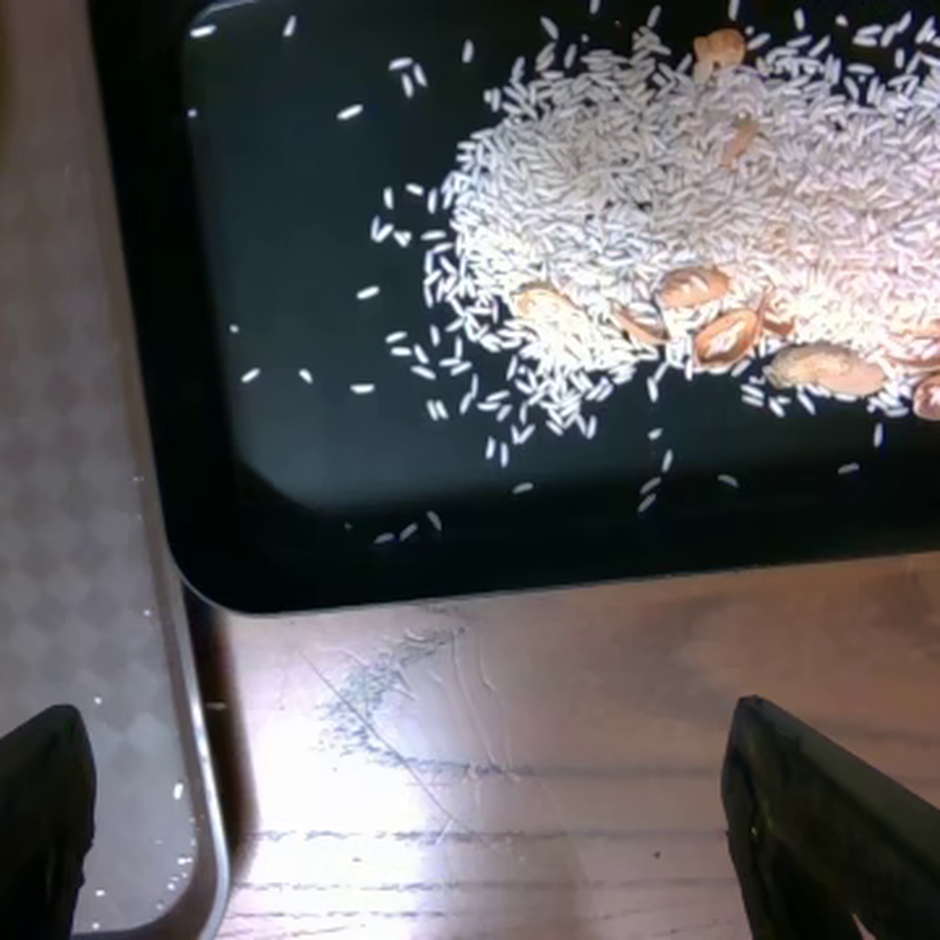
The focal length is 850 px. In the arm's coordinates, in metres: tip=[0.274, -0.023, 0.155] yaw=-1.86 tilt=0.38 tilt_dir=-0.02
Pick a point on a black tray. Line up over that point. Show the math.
Black tray: at (309, 468)
Spot straight below the gripper: (450, 547)
Gap right in the image: about -0.043 m
Gap up in the image: about 0.023 m
Image right, in the arm's axes = (cos(yaw), sin(yaw)) = (cos(-1.86), sin(-1.86)) = (-0.285, -0.958)
Image up, in the arm's axes = (-sin(yaw), cos(yaw)) = (0.958, -0.285)
Move = gap right * image right + gap up * image up = -0.043 * (-0.285, -0.958) + 0.023 * (0.958, -0.285) = (0.034, 0.035) m
New position = tip + move = (0.274, -0.023) + (0.034, 0.035) = (0.308, 0.012) m
Distance to move = sqrt(0.034^2 + 0.035^2) = 0.049 m
Lined up before moving (within 0.02 m)? 0.049 >= 0.02, so no
